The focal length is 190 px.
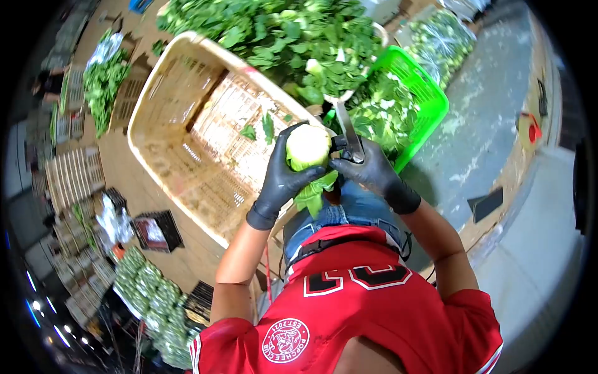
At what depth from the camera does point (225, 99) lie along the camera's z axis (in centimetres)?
76.5

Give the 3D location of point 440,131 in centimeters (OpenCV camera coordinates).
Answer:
(83.9, -32.2, 85.0)

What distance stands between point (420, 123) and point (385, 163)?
39.25 inches

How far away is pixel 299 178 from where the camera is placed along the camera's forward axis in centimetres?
27.3

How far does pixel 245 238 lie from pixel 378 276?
21.7 cm

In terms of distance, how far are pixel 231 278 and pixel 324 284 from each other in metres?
0.190

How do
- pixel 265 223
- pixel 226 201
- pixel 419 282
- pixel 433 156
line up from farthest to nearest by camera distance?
1. pixel 433 156
2. pixel 226 201
3. pixel 265 223
4. pixel 419 282

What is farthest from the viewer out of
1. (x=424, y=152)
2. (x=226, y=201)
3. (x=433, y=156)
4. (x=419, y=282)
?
(x=424, y=152)

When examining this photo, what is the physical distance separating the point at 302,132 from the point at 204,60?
0.678 m

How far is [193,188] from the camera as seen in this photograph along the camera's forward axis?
0.637 metres

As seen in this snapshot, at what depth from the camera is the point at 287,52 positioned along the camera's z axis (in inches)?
21.67

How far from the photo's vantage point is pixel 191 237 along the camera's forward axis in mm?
1752

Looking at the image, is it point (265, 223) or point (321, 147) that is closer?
point (321, 147)

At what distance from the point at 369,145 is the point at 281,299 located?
0.791ft

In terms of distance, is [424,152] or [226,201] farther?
[424,152]

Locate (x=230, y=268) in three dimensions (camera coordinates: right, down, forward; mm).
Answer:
(-121, 150, 314)

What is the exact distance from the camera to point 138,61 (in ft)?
3.477

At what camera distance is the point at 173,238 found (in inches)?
59.33

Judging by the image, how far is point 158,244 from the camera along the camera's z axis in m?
1.554

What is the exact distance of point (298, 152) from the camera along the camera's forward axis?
26.4 centimetres

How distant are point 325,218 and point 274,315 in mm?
277

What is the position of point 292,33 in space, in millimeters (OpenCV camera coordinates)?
(-15, -512, 485)
